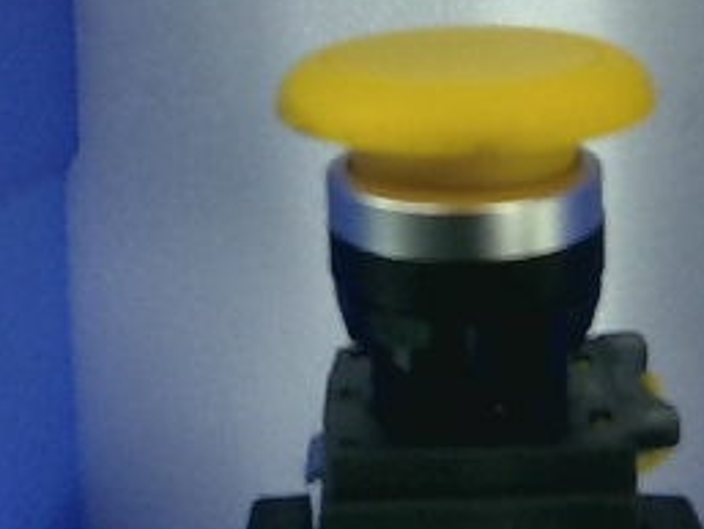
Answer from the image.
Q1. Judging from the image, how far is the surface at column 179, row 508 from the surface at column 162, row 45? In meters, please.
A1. ~0.09 m

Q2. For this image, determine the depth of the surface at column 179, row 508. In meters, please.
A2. ~0.25 m

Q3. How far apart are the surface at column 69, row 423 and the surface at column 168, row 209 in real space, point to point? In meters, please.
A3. ~0.04 m

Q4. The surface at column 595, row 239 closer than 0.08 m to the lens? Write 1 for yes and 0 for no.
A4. 0

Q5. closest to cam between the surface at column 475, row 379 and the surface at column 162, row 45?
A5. The surface at column 475, row 379

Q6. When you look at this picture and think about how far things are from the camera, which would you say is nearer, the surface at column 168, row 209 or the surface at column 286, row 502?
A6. The surface at column 286, row 502

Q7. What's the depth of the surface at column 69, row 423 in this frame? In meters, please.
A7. ~0.24 m

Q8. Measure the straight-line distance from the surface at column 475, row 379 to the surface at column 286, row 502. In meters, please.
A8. ~0.03 m

